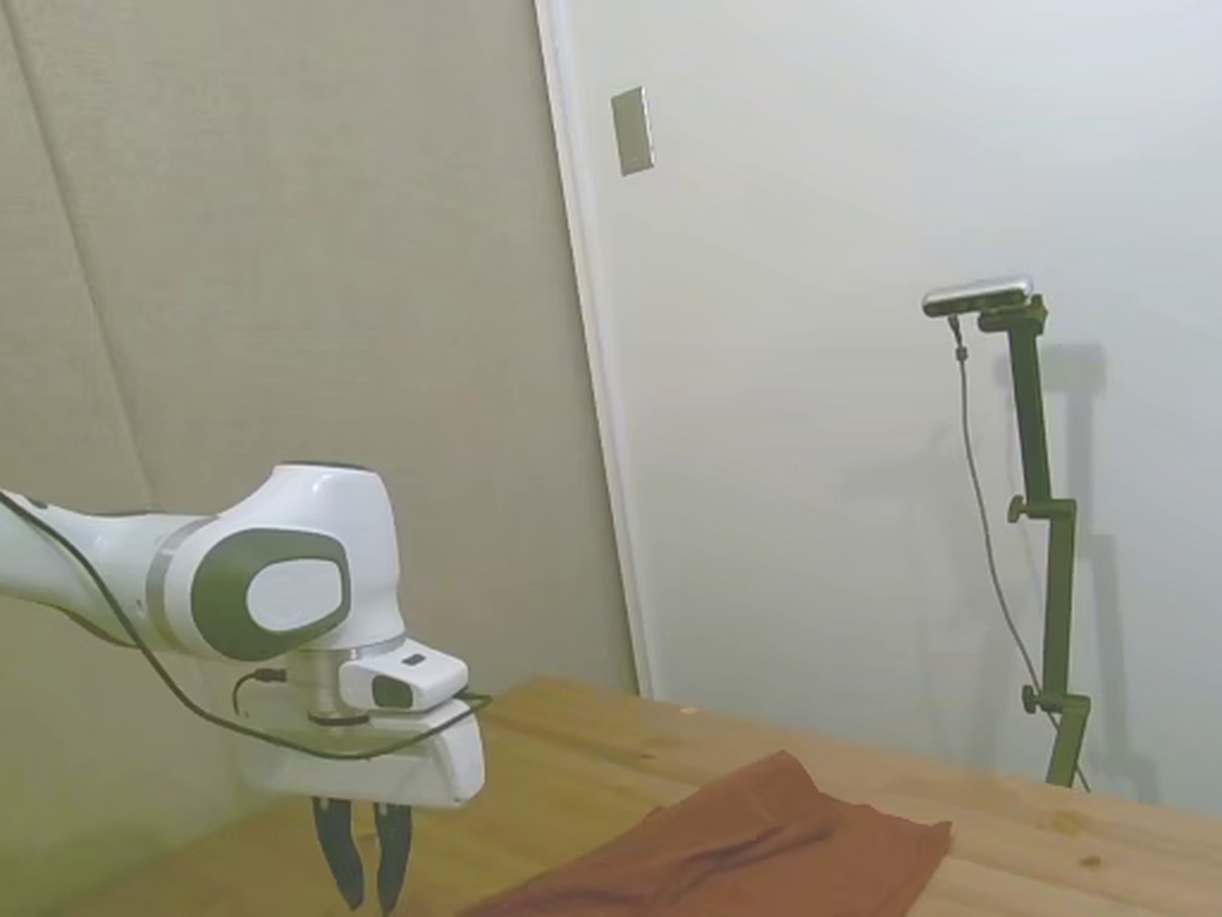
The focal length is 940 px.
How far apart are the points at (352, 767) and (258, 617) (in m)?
0.171
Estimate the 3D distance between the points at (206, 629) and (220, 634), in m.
0.009
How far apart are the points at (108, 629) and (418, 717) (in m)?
0.214
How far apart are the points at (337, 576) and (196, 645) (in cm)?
9.5
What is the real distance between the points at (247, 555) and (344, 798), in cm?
23.7
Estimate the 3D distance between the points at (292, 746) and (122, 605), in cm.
17.0
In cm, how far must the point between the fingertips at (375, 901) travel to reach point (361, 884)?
1.8
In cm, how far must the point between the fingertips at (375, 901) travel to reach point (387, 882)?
3.4
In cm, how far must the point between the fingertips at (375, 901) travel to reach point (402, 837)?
6.3
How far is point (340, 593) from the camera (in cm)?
63.7
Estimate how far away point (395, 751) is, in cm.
69.6
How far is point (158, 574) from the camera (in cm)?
59.0
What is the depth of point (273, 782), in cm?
73.4
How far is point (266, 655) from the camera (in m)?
0.606
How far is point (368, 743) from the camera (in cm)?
70.4
